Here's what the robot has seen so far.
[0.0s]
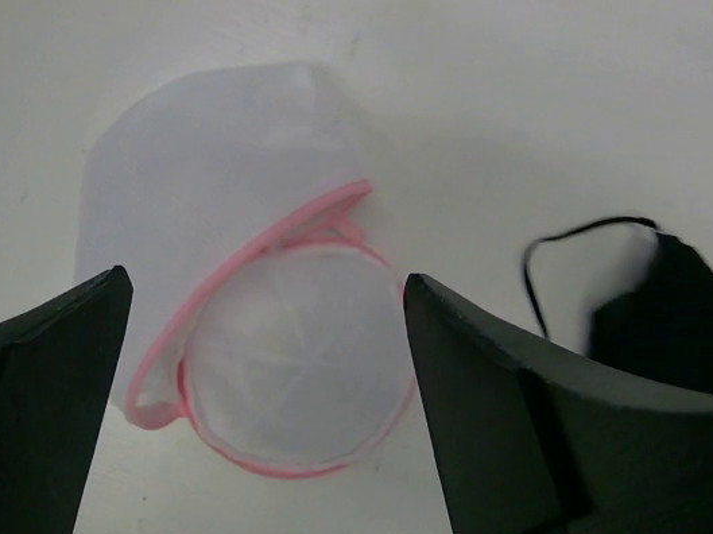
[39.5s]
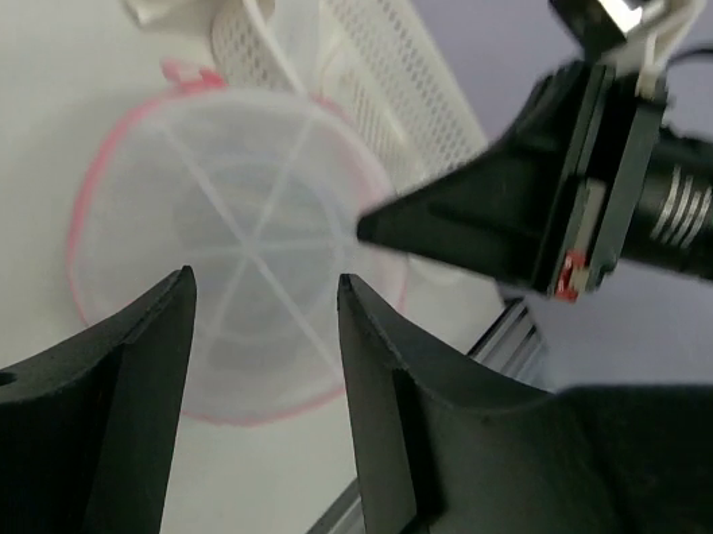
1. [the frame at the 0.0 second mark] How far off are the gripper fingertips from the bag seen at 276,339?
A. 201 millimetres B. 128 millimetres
A.
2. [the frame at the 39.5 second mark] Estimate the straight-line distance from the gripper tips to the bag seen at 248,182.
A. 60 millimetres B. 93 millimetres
B.
